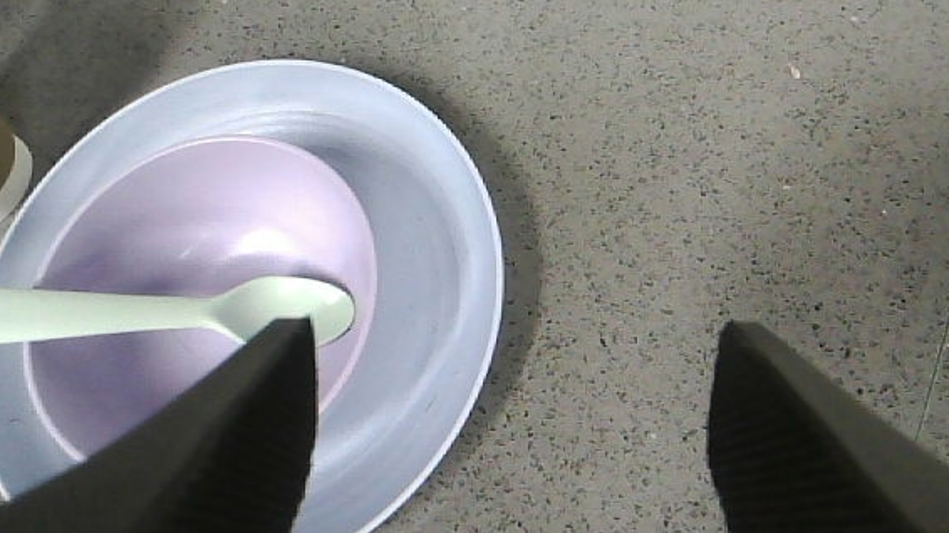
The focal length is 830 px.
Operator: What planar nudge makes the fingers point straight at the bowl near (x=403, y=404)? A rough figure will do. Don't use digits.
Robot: left: four centimetres / down: thirteen centimetres
